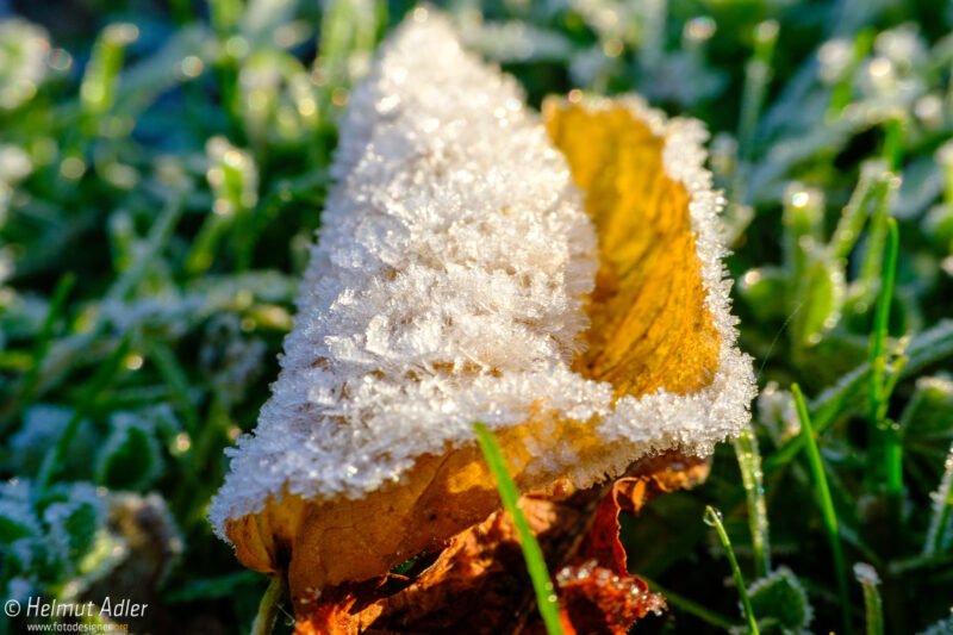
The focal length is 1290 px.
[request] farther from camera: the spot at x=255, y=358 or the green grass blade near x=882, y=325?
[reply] The spot at x=255, y=358
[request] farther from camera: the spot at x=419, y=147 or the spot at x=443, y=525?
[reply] The spot at x=419, y=147
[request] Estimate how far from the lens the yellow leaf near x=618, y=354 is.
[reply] ~4.3 in
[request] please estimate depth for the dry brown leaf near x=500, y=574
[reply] ~4.1 in
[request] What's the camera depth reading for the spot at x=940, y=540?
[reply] ~4.4 in
